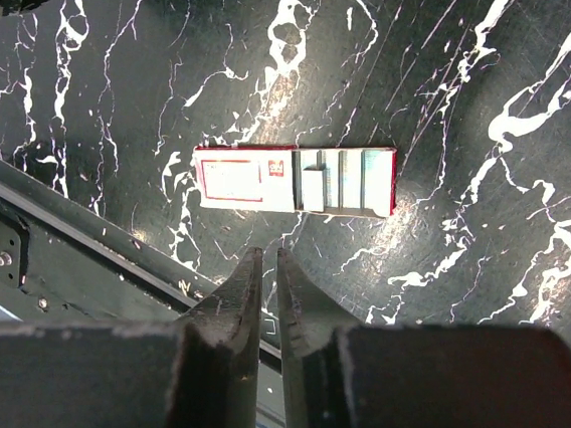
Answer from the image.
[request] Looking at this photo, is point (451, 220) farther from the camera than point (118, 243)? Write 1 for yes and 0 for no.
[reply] 0
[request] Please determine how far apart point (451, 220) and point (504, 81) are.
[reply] About 3.0 inches apart.
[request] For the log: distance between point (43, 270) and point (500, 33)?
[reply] They're about 15.7 inches apart.
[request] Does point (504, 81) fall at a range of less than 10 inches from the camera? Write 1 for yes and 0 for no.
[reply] 1
